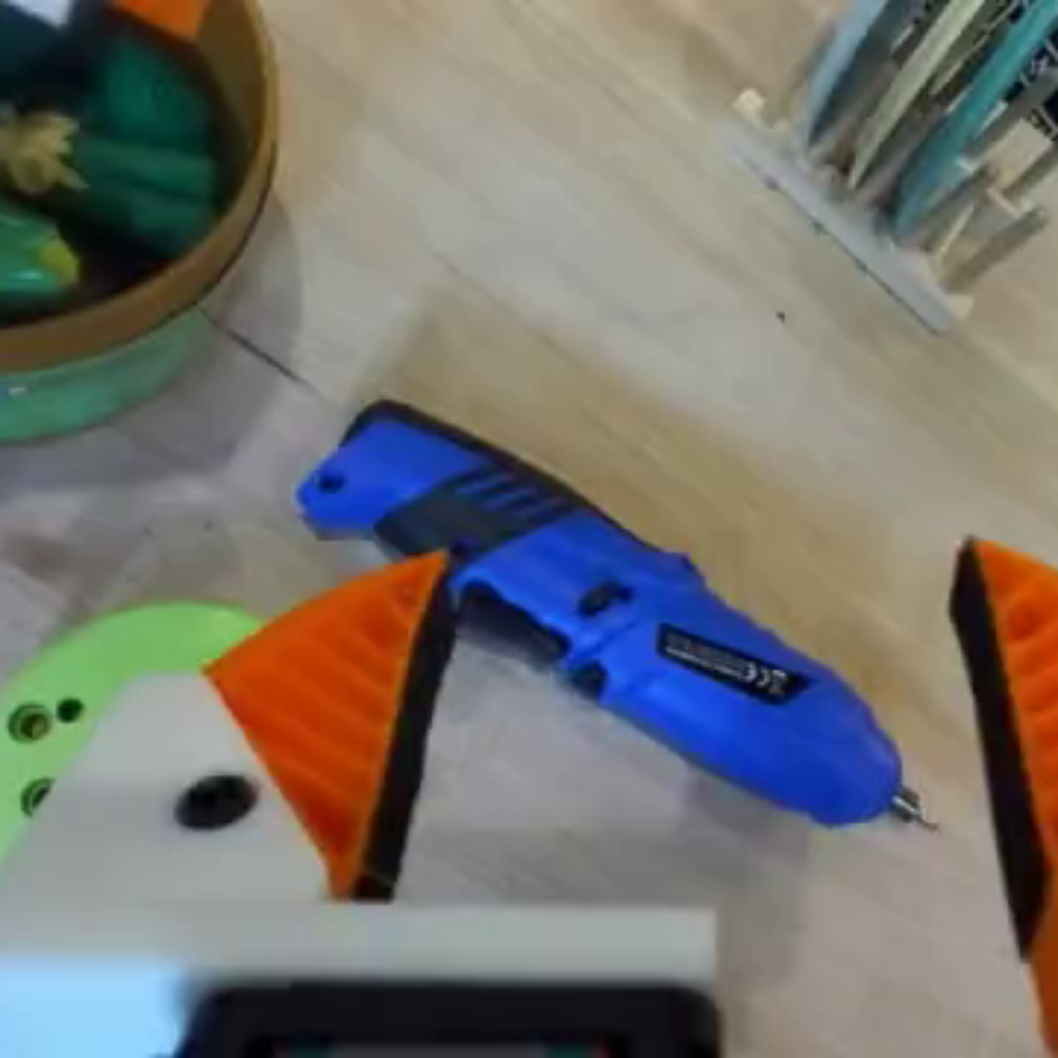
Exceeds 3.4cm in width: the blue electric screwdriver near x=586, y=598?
yes
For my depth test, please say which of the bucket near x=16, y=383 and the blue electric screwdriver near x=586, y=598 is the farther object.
the blue electric screwdriver
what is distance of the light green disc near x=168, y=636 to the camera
0.283m
